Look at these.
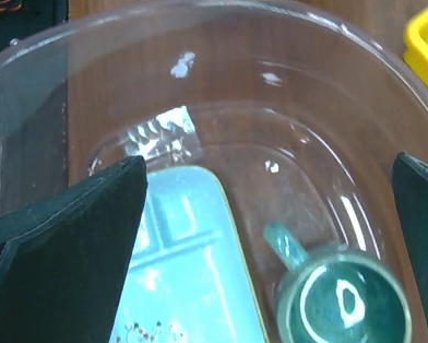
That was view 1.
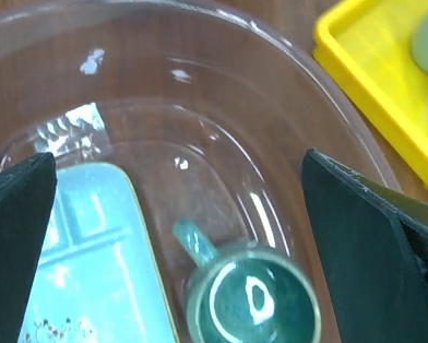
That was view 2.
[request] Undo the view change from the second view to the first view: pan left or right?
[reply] right
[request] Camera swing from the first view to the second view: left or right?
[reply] right
